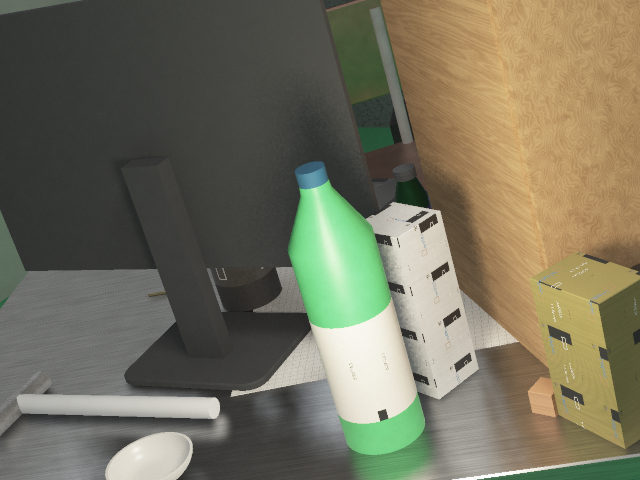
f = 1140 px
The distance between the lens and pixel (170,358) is 149 centimetres.
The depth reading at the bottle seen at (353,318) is 112 centimetres.
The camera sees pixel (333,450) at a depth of 122 centimetres.
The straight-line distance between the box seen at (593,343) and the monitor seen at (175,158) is 56 centimetres.
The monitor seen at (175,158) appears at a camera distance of 136 centimetres.
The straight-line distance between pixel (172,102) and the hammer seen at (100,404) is 38 centimetres.
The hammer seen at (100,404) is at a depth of 140 centimetres.
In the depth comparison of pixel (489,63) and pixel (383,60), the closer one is pixel (489,63).
